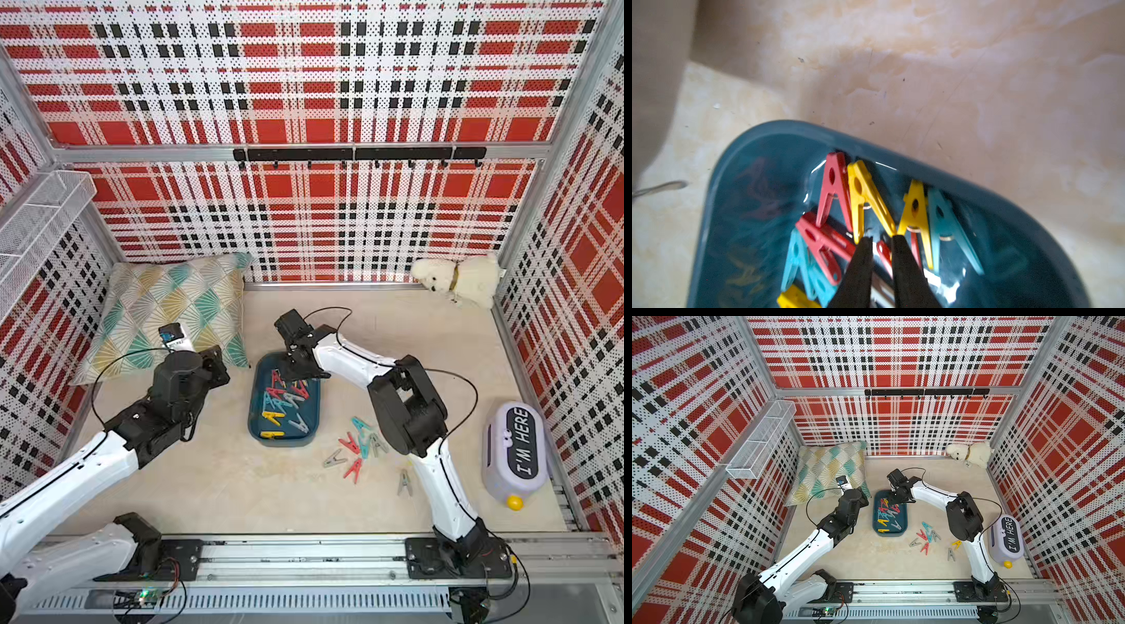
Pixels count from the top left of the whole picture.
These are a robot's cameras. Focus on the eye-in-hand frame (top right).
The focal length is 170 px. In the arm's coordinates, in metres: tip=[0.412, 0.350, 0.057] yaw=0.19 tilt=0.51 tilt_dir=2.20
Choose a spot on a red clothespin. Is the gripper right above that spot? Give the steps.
Red clothespin: at (884, 257)
Spot straight below the gripper: (894, 229)
Error right in the picture ≈ -0.008 m
Error up in the picture ≈ -0.023 m
Picture right, in the arm's axes = (cos(yaw), sin(yaw)) = (cos(0.19), sin(0.19)) = (0.982, 0.189)
Picture up, in the arm's axes = (-sin(yaw), cos(yaw)) = (-0.189, 0.982)
Move = error right * picture right + error up * picture up = -0.008 * (0.982, 0.189) + (-0.023) * (-0.189, 0.982) = (-0.004, -0.024) m
Target = tip + move = (0.412, 0.350) + (-0.004, -0.024) = (0.408, 0.326) m
Length of the move = sqrt((-0.004)^2 + (-0.024)^2) = 0.024 m
Lined up (within 0.02 m)? 0.024 >= 0.02, so no
